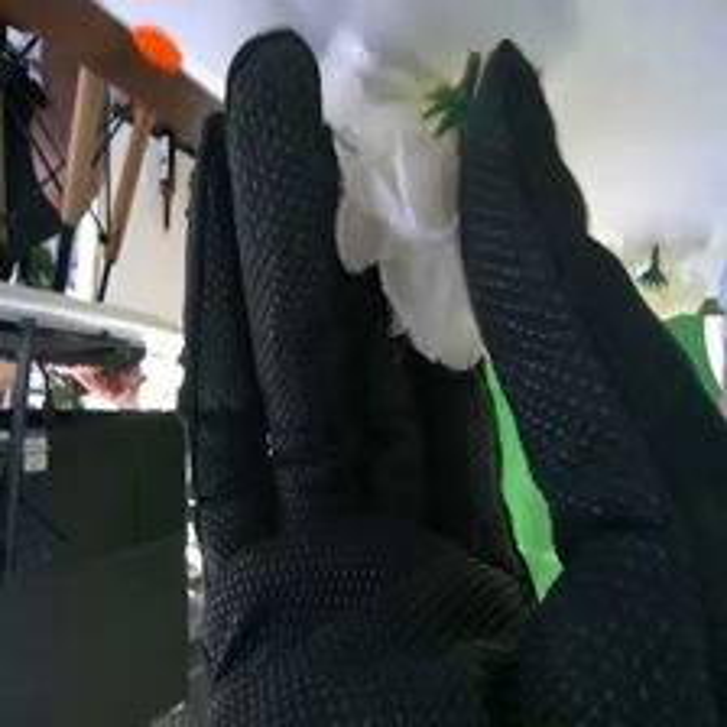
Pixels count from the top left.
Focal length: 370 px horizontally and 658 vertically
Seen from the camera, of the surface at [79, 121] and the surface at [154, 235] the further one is the surface at [154, 235].
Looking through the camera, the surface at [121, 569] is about 67.8 centimeters away.
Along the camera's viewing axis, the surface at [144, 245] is 198.5 centimeters out.
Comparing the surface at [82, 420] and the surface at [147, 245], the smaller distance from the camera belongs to the surface at [82, 420].
